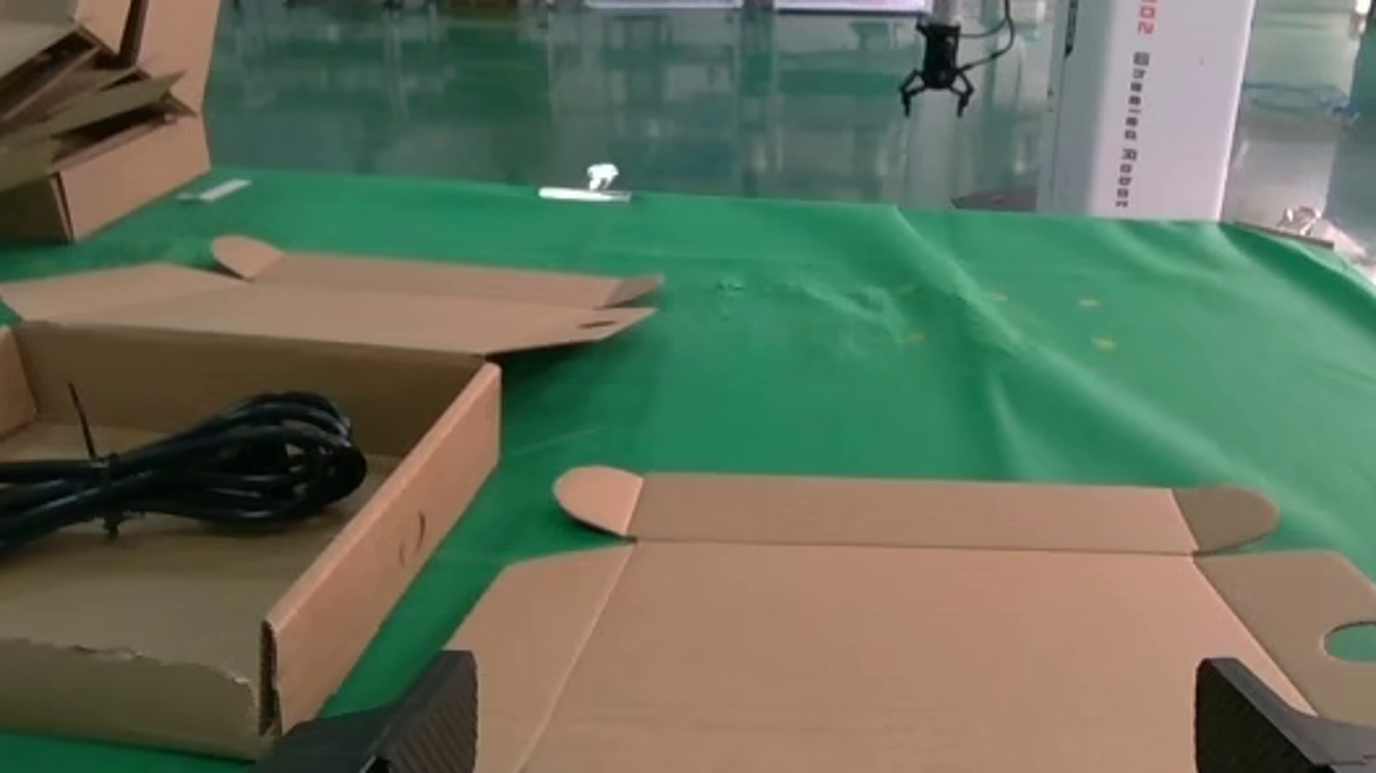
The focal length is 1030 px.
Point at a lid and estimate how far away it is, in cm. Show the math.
Pixel: (453, 322)
Edge pixels: (70, 274), (640, 318)
Apparent size = √((640 - 70)² + (318 - 274)²) = 572 px
True size ≈ 33.7 cm
Distance = focal length × true size / apparent size = 1030 × 33.7 / 572 = 60.7 cm
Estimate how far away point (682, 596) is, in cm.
38.5
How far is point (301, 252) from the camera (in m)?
0.732
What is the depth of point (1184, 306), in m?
0.668
